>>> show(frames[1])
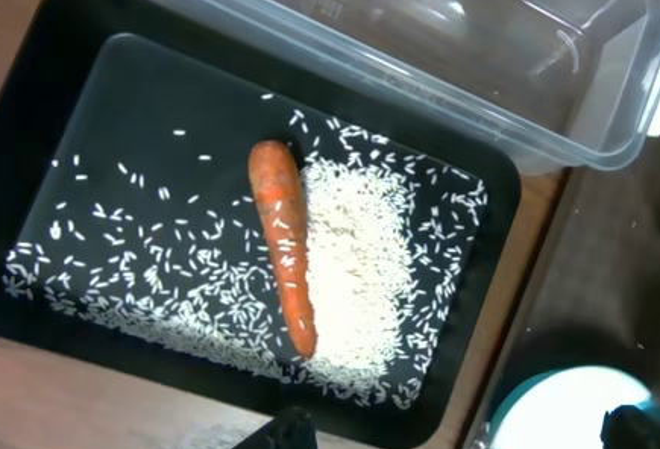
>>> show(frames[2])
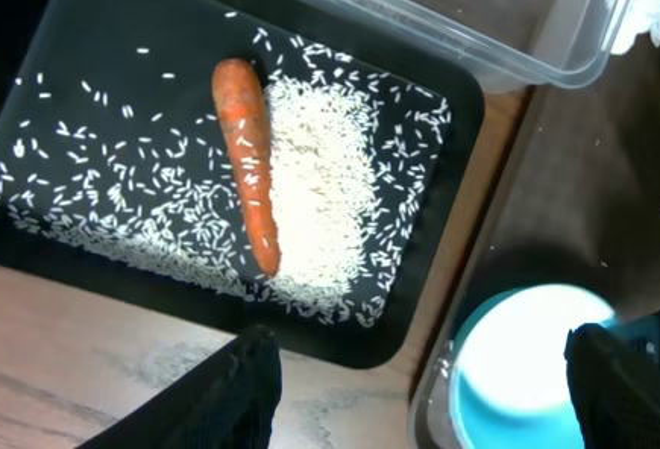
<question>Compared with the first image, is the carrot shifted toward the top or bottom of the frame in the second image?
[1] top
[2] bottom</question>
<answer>1</answer>
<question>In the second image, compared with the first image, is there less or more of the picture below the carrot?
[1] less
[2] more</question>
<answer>2</answer>
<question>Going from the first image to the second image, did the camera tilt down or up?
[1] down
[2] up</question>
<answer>1</answer>
